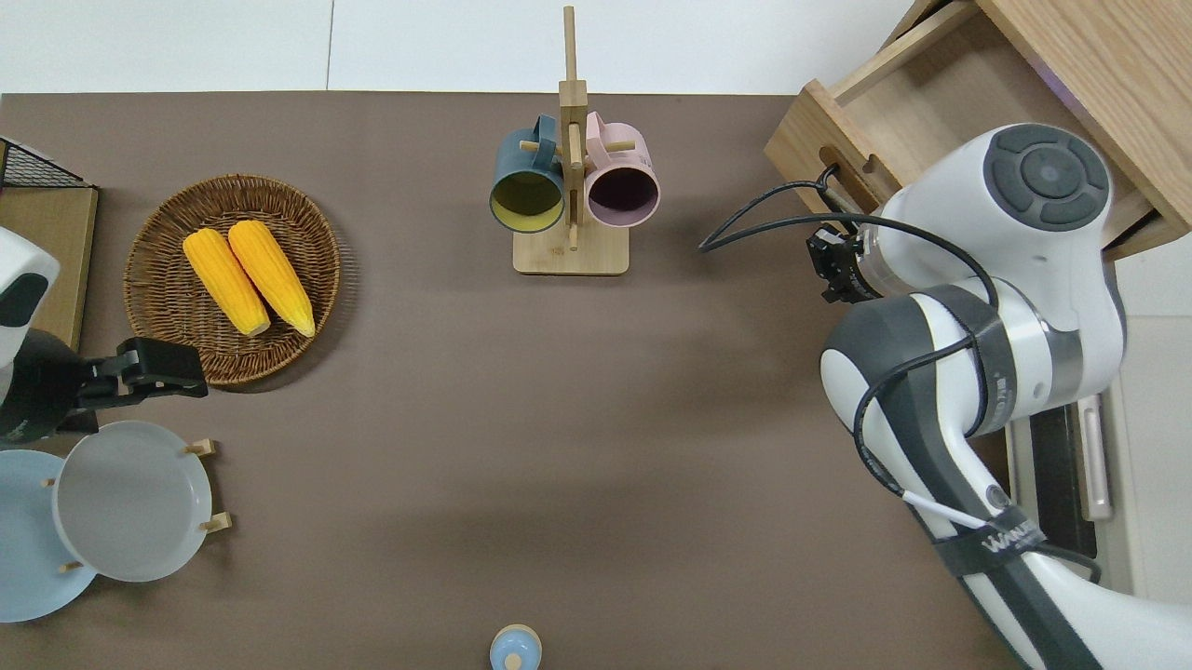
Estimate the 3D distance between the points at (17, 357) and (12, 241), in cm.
6.8
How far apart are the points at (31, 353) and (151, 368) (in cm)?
6.4
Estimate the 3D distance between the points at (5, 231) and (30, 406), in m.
0.101
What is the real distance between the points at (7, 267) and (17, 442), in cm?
11.9
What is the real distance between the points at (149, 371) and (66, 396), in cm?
4.5
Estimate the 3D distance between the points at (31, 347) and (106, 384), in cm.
5.5
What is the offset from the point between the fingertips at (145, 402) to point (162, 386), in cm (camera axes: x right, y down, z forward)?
4.9, -1.7, -5.2
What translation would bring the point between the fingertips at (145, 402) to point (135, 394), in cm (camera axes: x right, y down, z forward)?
4.0, -1.3, -6.7
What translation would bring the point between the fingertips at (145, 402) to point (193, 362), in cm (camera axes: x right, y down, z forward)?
6.7, -3.4, -4.6
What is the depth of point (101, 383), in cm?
42.4
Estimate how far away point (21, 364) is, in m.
0.367
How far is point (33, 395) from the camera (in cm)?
37.6
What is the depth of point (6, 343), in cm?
34.5
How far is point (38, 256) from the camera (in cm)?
34.8
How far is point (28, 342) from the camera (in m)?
0.379
